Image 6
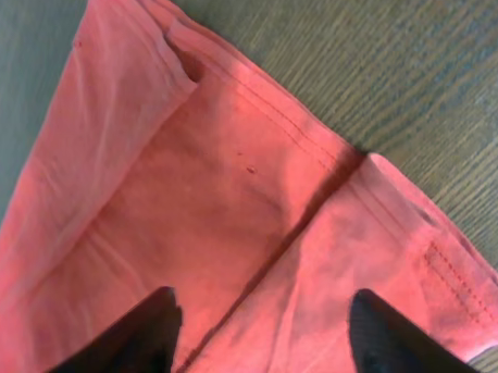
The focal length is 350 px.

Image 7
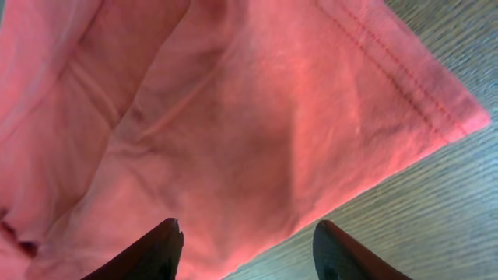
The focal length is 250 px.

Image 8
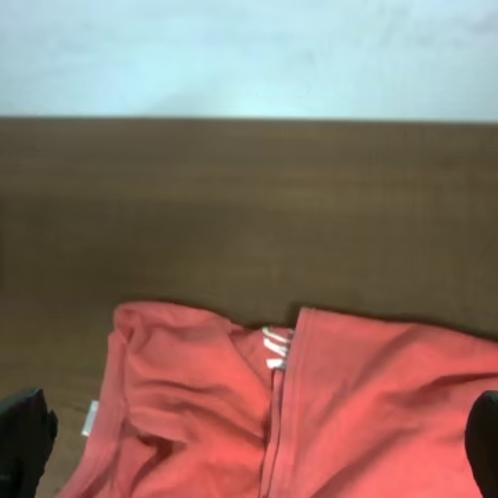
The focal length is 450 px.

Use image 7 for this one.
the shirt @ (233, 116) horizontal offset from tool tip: left 0.3 inches
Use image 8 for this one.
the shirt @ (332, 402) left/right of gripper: right
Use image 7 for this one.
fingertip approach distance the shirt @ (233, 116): 2.8 inches
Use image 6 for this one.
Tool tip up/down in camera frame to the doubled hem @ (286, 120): up
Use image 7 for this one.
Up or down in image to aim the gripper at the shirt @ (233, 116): up
